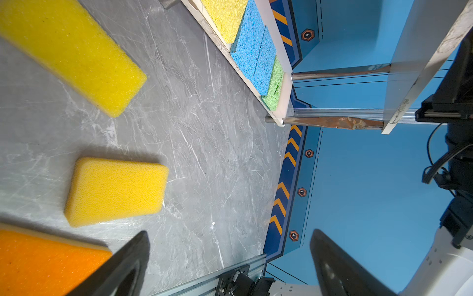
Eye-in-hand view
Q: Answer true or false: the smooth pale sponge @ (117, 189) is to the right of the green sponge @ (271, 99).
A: false
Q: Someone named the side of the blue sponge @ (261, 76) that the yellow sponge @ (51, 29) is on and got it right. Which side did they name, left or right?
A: left
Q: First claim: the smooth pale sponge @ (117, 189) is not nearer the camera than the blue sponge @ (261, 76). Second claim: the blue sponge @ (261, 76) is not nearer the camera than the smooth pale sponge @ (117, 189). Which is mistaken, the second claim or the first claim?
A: the first claim
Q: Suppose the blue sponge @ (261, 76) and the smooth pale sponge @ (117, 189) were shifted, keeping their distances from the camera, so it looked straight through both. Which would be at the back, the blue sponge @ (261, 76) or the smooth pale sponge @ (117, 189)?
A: the blue sponge
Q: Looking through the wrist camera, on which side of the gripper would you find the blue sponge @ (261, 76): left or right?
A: right
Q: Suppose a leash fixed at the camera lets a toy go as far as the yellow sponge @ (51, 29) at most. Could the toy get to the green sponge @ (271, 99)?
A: no
